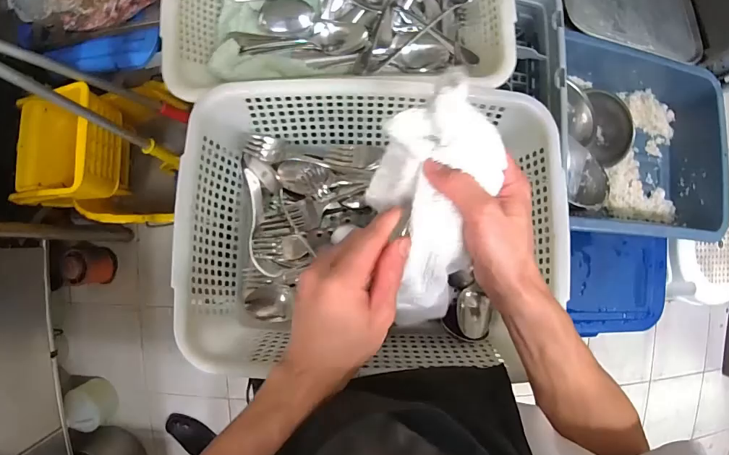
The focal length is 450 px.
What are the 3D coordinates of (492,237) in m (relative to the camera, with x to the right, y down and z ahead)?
(0.095, 0.007, 0.324)

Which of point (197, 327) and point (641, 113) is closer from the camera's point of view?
point (197, 327)

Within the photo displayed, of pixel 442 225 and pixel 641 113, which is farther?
pixel 641 113

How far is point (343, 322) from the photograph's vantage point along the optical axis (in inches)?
11.92

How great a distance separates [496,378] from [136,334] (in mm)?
1421

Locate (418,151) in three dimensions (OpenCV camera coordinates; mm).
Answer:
(43, -60, 350)

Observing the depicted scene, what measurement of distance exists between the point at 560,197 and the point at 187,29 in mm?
469

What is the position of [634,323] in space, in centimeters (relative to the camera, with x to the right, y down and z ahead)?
(65.1, 21.8, 92.0)

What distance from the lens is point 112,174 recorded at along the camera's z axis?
924mm

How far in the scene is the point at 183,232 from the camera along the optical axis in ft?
1.37

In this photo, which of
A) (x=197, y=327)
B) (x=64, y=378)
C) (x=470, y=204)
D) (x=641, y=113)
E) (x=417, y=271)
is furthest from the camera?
(x=64, y=378)

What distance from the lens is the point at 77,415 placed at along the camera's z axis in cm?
113.5

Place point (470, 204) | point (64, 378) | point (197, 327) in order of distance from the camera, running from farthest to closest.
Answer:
point (64, 378)
point (197, 327)
point (470, 204)

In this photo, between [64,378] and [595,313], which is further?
[64,378]

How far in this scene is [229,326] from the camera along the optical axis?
0.48 metres

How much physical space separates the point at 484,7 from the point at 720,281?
38.75 inches

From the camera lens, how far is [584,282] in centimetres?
92.1

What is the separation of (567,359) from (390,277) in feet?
0.54

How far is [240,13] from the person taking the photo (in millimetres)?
538

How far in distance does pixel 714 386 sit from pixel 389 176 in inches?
74.26

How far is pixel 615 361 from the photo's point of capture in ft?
4.53

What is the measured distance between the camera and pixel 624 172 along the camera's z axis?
893mm

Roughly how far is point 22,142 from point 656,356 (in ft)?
6.81
